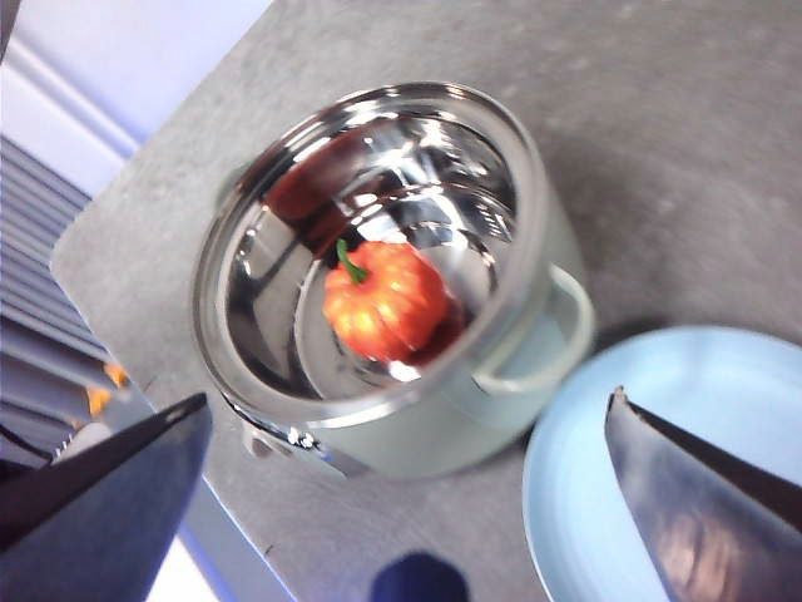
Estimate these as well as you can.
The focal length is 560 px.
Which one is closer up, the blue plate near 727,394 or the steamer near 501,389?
The steamer.
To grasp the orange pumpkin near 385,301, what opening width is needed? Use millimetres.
85 millimetres.
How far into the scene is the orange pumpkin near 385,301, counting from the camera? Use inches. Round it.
14 inches.
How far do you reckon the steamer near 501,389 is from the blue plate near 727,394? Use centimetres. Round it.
16 centimetres.
